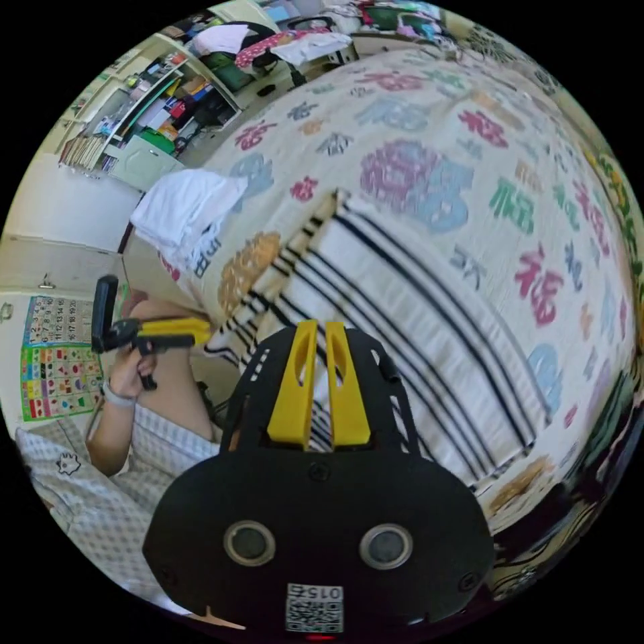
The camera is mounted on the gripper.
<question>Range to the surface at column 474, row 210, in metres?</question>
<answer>0.175 m</answer>
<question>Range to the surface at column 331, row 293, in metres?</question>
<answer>0.207 m</answer>
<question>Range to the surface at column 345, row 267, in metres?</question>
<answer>0.202 m</answer>
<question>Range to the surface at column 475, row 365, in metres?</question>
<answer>0.182 m</answer>
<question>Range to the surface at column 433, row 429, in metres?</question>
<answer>0.189 m</answer>
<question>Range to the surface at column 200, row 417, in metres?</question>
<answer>0.258 m</answer>
